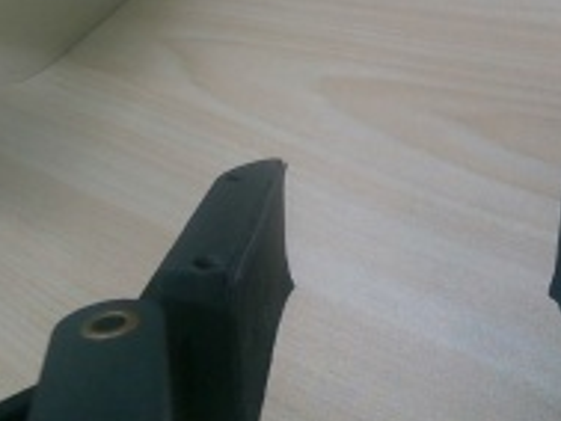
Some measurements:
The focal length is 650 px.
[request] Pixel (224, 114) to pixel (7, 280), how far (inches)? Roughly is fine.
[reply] 3 inches
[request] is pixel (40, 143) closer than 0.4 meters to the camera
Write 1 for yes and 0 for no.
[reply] 1
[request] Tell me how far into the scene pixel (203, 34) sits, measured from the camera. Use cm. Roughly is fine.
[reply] 25 centimeters
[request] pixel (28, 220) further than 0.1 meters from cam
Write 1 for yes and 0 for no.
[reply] 1
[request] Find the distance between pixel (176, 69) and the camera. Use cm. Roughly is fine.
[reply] 25 centimeters
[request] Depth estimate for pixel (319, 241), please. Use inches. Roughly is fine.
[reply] 7 inches
